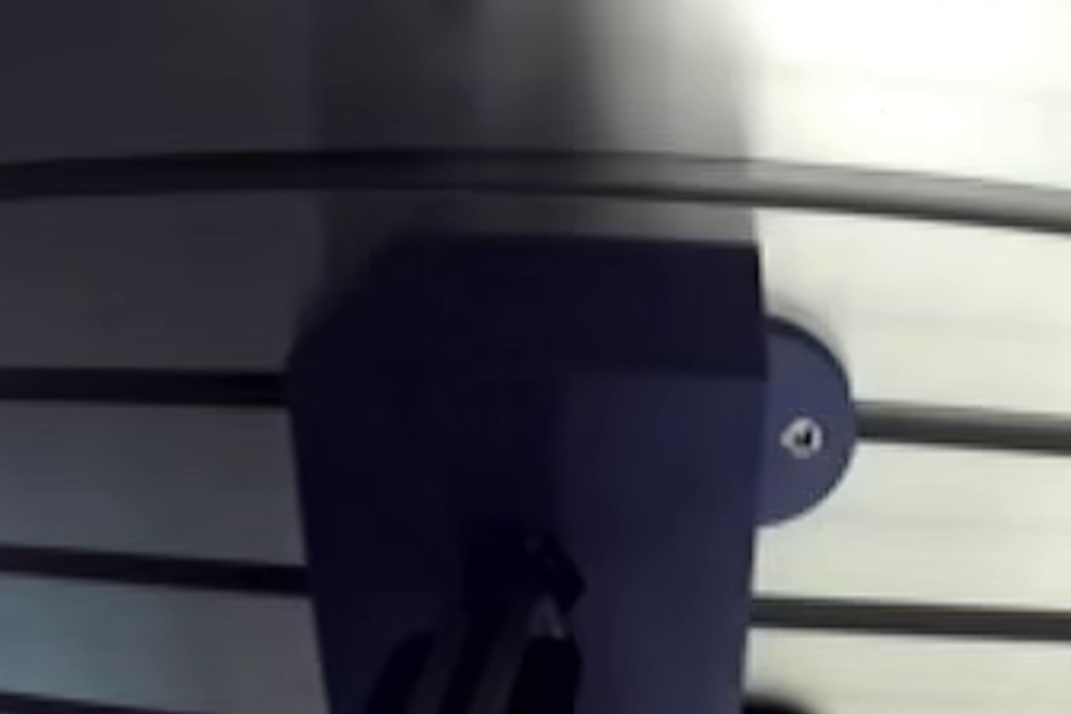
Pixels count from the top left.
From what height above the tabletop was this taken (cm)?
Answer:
23.5
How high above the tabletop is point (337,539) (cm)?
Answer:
7.0
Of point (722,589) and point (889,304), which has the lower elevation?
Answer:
point (889,304)
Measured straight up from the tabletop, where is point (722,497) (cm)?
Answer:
7.0
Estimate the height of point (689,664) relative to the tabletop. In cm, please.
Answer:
7.0
